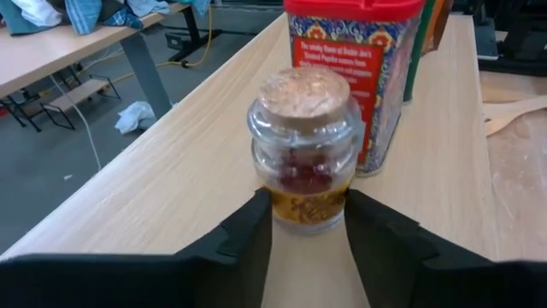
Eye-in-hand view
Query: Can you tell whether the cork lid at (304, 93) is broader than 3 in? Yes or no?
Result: no
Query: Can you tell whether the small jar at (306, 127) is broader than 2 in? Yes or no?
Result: no
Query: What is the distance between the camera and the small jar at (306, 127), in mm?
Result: 85 mm
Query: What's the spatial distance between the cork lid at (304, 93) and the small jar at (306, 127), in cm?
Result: 1.2 cm
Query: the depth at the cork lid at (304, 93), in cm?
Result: 8.9 cm
